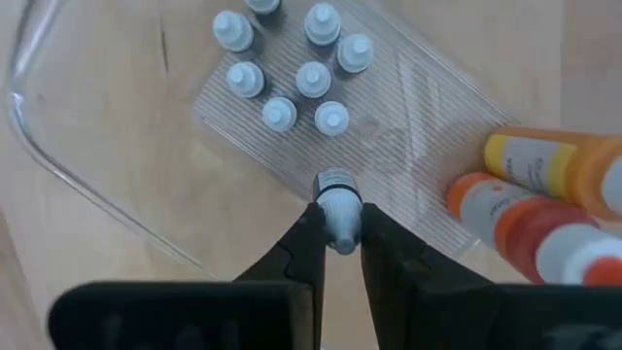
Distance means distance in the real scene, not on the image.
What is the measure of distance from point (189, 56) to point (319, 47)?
0.08 meters

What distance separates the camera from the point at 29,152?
201 mm

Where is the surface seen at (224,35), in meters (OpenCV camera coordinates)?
(-0.041, -0.067, 0.150)

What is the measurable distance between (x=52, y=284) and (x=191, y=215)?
0.373 feet

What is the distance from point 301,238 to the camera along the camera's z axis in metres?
0.08

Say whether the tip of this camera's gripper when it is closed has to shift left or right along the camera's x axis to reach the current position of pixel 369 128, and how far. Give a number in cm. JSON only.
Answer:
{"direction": "right", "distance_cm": 2.5}

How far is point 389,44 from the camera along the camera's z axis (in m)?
0.18

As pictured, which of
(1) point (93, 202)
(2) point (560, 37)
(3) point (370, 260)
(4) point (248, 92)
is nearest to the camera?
(3) point (370, 260)

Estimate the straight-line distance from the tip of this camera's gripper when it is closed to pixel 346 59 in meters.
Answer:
0.09

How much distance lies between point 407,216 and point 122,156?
18.7cm

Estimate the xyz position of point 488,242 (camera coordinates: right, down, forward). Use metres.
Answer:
(0.090, 0.034, 0.159)

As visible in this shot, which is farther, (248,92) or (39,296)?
(39,296)

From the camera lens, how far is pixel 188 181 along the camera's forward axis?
20.3 cm

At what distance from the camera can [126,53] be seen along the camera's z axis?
189 millimetres

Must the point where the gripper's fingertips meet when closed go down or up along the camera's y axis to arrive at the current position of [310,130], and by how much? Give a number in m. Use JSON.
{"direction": "up", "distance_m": 0.046}

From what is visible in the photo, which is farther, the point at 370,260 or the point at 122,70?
the point at 122,70

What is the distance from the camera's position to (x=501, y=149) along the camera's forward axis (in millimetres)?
175

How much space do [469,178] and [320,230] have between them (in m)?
0.14

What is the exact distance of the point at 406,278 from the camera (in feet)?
0.21

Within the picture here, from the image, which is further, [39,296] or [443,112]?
[39,296]

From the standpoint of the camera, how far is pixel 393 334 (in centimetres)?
7.3

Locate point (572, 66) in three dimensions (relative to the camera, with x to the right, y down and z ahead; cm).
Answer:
(15.5, -6.5, 18.5)

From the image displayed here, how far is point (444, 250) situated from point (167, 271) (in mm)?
187

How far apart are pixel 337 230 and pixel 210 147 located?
0.13 m

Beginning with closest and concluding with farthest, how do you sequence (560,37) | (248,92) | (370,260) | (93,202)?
(370,260) → (248,92) → (560,37) → (93,202)

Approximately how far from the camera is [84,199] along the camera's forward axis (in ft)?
0.68

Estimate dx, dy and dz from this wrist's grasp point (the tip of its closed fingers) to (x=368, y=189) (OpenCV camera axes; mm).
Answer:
(26, -10, 91)
